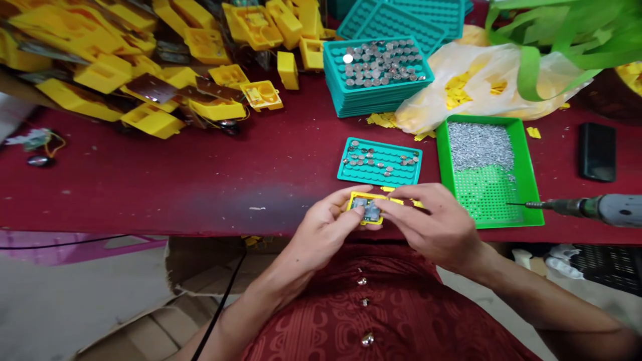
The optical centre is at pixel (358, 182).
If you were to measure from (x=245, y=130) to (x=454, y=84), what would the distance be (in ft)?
1.28

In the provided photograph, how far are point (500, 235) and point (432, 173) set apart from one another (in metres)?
0.18

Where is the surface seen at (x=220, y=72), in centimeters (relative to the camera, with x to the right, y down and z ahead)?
(-20.8, -21.9, 24.3)

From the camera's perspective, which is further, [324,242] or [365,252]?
[365,252]

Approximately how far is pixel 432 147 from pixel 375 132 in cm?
10.8

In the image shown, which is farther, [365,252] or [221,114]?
[365,252]

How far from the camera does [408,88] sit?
0.741 ft

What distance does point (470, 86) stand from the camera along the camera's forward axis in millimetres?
292

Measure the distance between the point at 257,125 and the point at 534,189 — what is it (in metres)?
0.47

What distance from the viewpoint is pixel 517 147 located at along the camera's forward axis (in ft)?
0.94

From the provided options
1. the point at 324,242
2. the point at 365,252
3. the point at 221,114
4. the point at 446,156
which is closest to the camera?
the point at 324,242

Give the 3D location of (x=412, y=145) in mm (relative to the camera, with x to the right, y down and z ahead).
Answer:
(95, -86, 284)

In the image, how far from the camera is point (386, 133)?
28.5 cm

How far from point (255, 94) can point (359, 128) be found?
17.1 cm

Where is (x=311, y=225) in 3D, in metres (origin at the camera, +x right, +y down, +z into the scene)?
(-0.047, 0.058, 0.161)

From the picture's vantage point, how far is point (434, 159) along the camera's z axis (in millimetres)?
286

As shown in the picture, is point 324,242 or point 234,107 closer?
point 324,242

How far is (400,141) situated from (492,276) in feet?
0.84

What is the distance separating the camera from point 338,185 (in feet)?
0.85

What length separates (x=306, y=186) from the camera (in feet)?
0.83

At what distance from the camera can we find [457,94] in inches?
12.22

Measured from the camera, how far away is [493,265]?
0.16 meters

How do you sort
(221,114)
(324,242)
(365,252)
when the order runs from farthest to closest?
(365,252), (221,114), (324,242)
